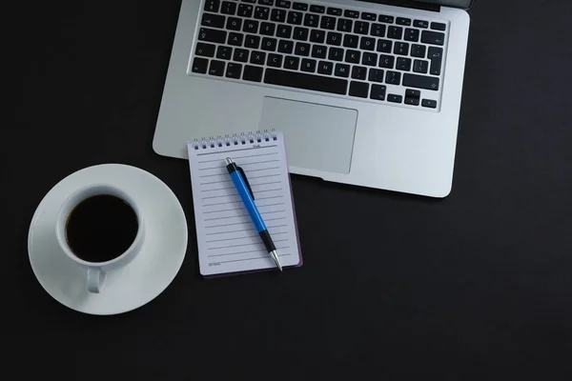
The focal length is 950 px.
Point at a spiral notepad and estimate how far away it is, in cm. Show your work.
Position in the image: (229, 209)
Edge pixels: (236, 134), (246, 270)
Apparent size = √((246 − 236)² + (270 − 134)²) = 136 px
Actual size ≈ 14.7 cm
Distance from the camera = focal length × actual size / apparent size = 950 × 14.7 / 136 = 102.7 cm
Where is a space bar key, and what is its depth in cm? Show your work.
Position in the image: (306, 81)
Edge pixels: (264, 75), (347, 88)
Apparent size = √((347 − 264)² + (88 − 75)²) = 84 px
Actual size ≈ 9.3 cm
Distance from the camera = focal length × actual size / apparent size = 950 × 9.3 / 84 = 105.2 cm
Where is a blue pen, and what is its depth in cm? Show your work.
Position in the image: (252, 208)
Edge pixels: (228, 157), (281, 270)
Apparent size = √((281 − 228)² + (270 − 157)²) = 125 px
Actual size ≈ 13.4 cm
Distance from the camera = focal length × actual size / apparent size = 950 × 13.4 / 125 = 101.8 cm
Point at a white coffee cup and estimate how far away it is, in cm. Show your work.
Position in the image: (109, 265)
Edge pixels: (91, 185), (102, 290)
Apparent size = √((102 − 91)² + (290 − 185)²) = 106 px
Actual size ≈ 10.6 cm
Distance from the camera = focal length × actual size / apparent size = 950 × 10.6 / 106 = 95.0 cm
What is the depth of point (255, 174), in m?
1.04
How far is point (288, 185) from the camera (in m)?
1.03
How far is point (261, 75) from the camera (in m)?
1.05
